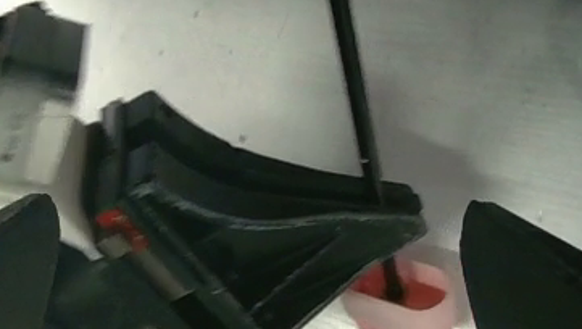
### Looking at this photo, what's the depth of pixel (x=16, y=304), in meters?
approx. 0.123 meters

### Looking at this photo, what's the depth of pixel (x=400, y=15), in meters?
approx. 0.354 meters

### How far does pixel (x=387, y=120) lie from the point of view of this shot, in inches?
approx. 13.9 inches

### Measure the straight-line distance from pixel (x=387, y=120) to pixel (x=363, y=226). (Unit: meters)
approx. 0.094 meters

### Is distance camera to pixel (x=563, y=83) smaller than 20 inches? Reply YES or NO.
YES

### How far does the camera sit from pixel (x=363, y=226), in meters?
approx. 0.274 meters

